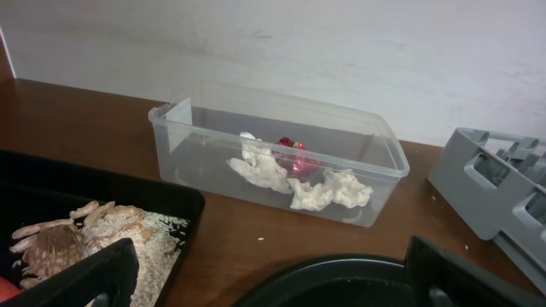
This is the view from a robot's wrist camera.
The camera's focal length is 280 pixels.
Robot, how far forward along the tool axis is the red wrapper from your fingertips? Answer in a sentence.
I'd say 205 millimeters.

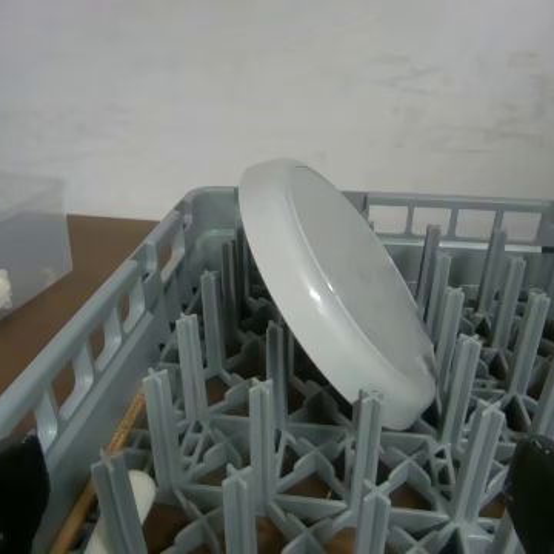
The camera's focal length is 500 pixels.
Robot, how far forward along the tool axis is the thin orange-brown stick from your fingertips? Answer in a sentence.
I'd say 117 millimeters.

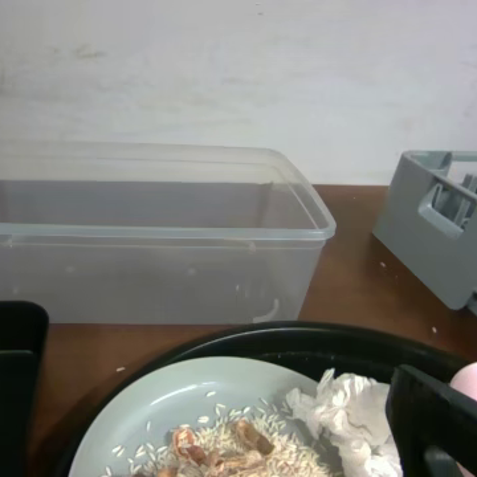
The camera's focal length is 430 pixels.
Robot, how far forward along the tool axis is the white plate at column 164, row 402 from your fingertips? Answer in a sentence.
I'd say 137 millimeters.

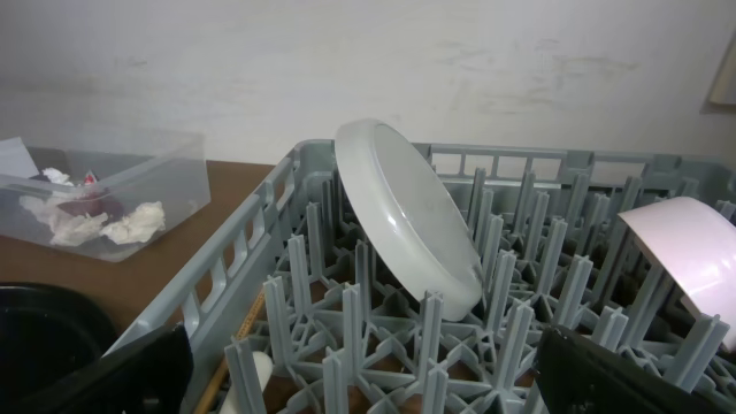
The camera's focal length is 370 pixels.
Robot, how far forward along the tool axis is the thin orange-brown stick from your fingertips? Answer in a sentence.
I'd say 113 millimeters.

